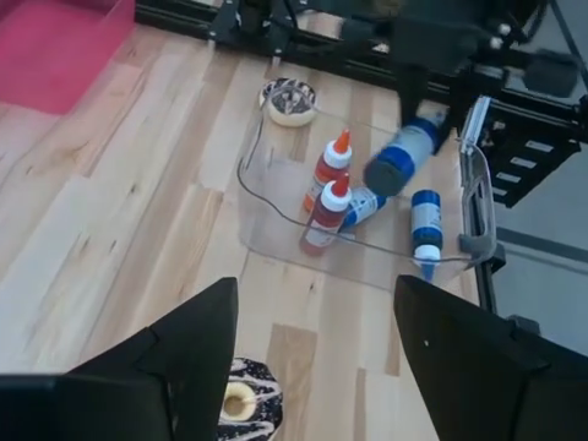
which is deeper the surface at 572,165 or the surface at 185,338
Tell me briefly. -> The surface at 572,165 is further.
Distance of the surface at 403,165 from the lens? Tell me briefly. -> It's roughly 31.1cm from the lens.
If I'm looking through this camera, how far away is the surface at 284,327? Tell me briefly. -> Depth: 39.9cm.
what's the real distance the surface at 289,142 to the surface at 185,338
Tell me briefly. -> roughly 50.2cm
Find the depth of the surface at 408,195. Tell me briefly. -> Depth: 54.2cm.
